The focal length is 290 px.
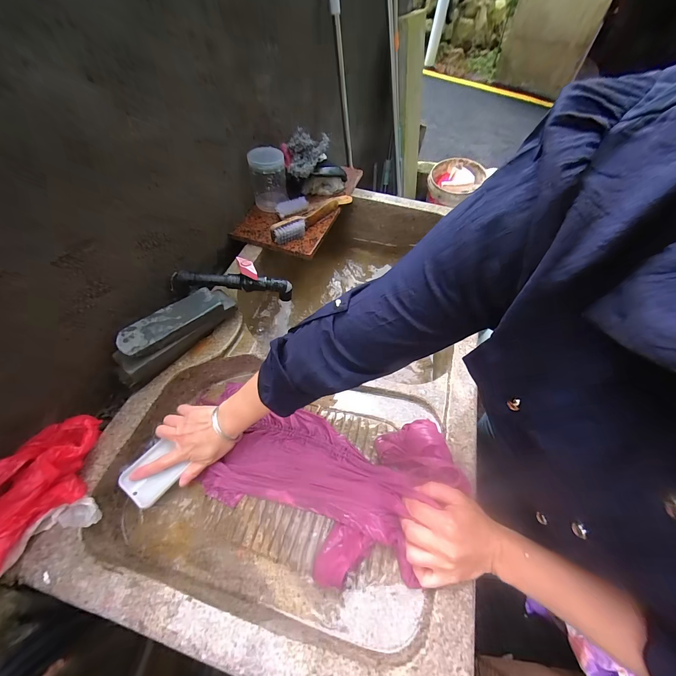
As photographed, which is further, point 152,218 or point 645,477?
point 152,218

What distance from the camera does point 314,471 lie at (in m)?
0.443

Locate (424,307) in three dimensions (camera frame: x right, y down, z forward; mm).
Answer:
(70, -25, 234)

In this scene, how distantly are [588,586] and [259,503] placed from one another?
1.279 ft

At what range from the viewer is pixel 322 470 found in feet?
1.456

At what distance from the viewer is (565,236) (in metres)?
0.154

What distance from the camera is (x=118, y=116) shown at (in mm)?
374

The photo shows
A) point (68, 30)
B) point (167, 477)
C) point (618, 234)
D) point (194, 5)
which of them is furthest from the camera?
point (194, 5)

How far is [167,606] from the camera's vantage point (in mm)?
322

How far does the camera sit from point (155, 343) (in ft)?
1.455

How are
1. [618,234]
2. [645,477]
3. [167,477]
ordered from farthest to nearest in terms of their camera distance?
[167,477] → [645,477] → [618,234]

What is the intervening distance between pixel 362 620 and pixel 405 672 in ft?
0.196

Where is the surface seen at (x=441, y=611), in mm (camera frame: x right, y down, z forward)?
(119, 312, 333)

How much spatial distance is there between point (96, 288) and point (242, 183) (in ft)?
1.333

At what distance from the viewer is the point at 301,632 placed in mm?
331

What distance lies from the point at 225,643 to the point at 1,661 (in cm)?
22.0

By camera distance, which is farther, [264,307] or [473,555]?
[264,307]

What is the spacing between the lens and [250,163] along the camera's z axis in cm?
64.5

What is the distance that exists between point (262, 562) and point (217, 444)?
16.8cm

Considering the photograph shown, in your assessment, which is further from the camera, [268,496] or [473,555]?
[268,496]

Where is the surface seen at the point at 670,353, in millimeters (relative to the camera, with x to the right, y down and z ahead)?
(138, 6, 121)

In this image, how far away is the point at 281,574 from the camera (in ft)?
1.247

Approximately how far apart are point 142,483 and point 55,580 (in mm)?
121
